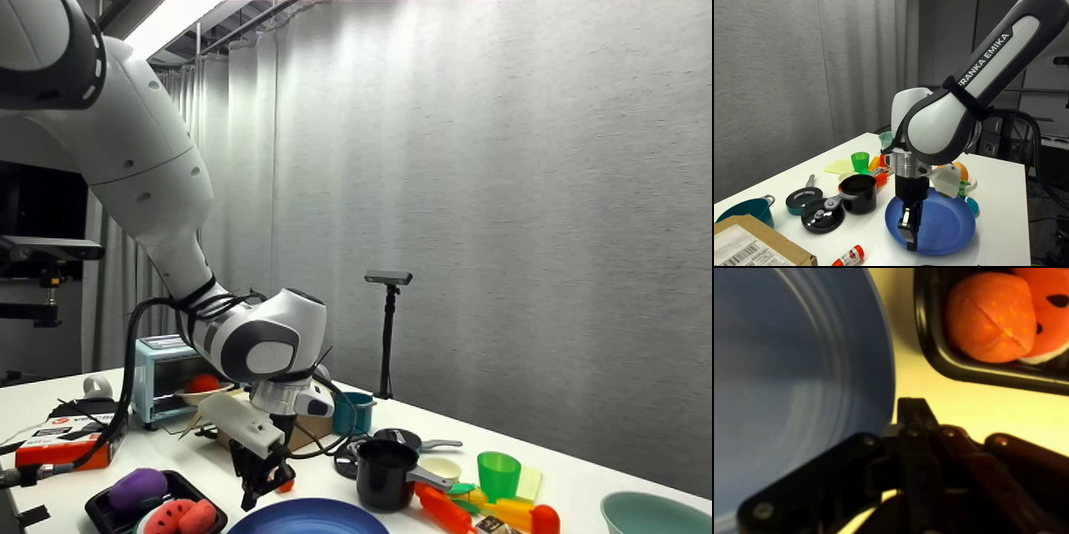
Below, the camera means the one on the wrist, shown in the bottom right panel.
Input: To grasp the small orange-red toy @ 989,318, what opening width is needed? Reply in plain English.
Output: 4.8 cm, roughly.
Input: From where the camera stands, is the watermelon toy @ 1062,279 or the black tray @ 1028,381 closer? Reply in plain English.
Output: The watermelon toy, I think.
